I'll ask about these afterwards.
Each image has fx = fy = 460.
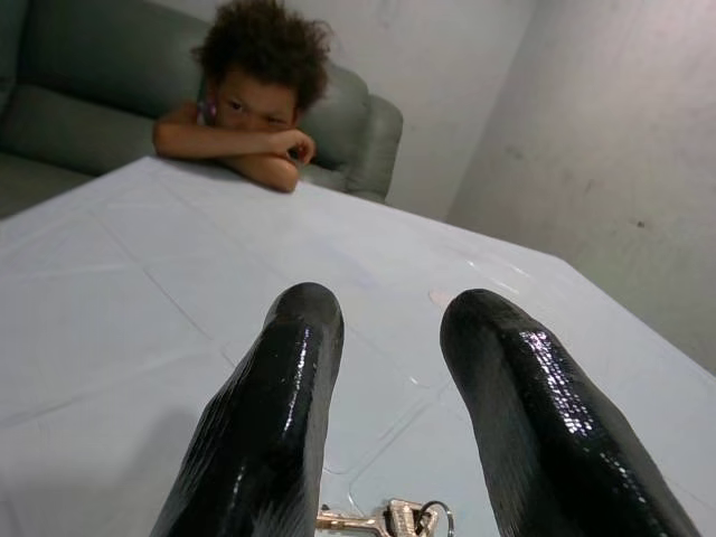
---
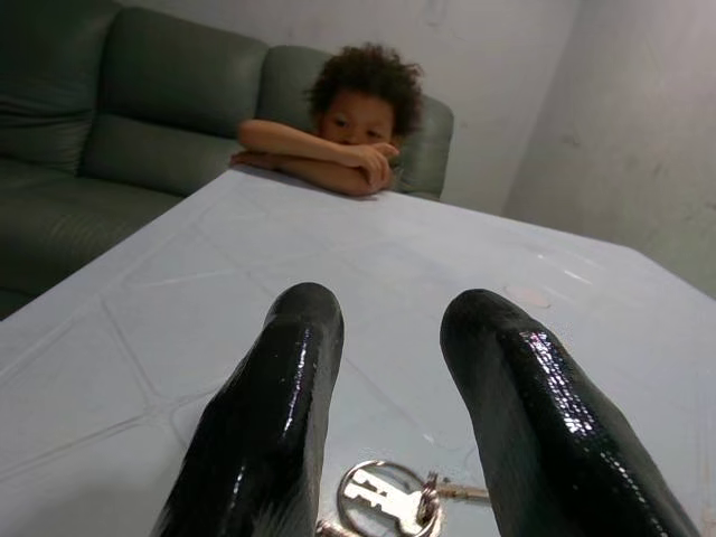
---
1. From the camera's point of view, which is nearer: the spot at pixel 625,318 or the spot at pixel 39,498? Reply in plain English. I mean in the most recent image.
The spot at pixel 39,498 sits closer.
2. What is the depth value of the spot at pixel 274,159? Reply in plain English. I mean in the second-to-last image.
Maybe 71 cm.
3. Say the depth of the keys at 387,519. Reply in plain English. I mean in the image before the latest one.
20 cm from the camera.
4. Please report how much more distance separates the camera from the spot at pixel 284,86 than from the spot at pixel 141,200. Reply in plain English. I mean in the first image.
Approximately 24 cm.
